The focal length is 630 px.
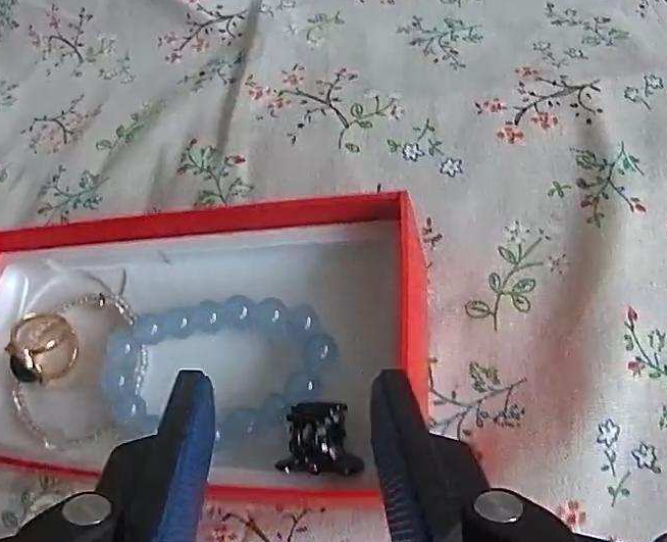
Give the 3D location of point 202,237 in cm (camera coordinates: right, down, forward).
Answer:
(-4.6, -1.2, 21.9)

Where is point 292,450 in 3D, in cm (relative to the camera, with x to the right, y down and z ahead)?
(-1.1, 5.1, 17.2)

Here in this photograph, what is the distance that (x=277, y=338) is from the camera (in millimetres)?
202

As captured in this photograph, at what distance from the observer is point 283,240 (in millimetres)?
210

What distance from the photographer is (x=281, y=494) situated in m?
0.159

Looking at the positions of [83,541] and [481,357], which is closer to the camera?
[83,541]

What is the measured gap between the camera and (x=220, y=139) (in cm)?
29.7

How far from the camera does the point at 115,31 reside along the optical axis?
384mm

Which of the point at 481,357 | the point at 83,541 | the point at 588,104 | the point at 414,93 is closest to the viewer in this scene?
the point at 83,541

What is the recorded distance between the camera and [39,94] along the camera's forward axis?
37.4 centimetres

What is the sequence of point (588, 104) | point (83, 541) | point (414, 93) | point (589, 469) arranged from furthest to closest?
point (414, 93) → point (588, 104) → point (589, 469) → point (83, 541)

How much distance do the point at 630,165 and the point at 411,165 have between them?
0.094m

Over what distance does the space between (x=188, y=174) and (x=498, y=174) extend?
0.142m

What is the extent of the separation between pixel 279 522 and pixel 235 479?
5.1 cm

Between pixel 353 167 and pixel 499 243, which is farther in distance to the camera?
pixel 353 167

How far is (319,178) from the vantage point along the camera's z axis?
269 millimetres

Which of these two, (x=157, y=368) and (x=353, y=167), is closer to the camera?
(x=157, y=368)

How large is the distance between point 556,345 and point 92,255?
7.03 inches

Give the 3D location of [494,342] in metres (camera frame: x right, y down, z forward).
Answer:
(0.059, 0.027, 0.226)

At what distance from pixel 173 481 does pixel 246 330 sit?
0.396 feet

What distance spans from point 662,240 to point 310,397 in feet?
0.492

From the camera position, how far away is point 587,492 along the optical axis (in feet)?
0.621

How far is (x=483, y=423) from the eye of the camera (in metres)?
0.213
